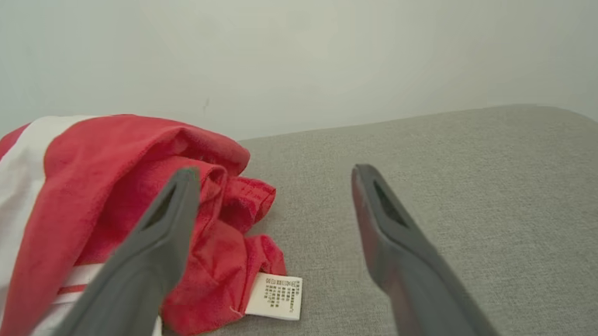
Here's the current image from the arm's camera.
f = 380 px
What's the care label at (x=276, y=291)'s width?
3.0 centimeters
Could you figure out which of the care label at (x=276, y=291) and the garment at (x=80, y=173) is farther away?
the care label
